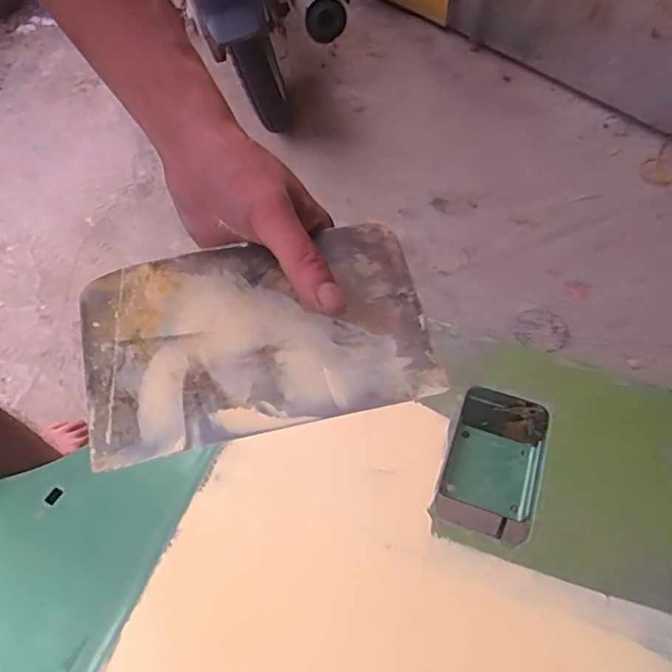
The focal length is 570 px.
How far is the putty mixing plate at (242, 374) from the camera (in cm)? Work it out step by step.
Opposite edges: (83, 374), (418, 297)
True span ~ 17.3 cm
Span in the image = sqrt((418 - 83)**2 + (374 - 297)**2) = 344 px
Distance = focal length * true span / span in the image = 570 * 17.3 / 344 = 28.7 cm
